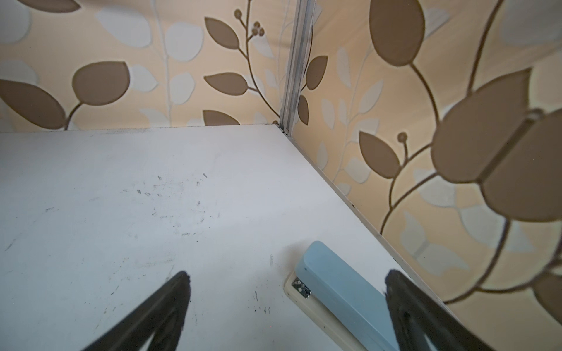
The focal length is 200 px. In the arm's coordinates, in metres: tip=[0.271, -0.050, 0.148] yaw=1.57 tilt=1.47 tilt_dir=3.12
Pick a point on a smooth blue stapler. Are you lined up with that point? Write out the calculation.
Smooth blue stapler: at (340, 288)
Where the gripper would land if lowered vertically: below the picture
Error right in the picture: about 0.060 m
Error up in the picture: about 0.044 m
Picture right, in the arm's axes = (cos(yaw), sin(yaw)) = (cos(1.57), sin(1.57)) = (0.001, 1.000)
Picture up, in the arm's axes = (-sin(yaw), cos(yaw)) = (-1.000, 0.001)
Move = error right * picture right + error up * picture up = 0.060 * (0.001, 1.000) + 0.044 * (-1.000, 0.001) = (-0.044, 0.060) m
Goal = tip + move = (0.271, -0.050) + (-0.044, 0.060) = (0.227, 0.010) m
Length of the move = sqrt((-0.044)^2 + 0.060^2) = 0.074 m
Lined up (within 0.02 m)? 0.074 >= 0.02, so no
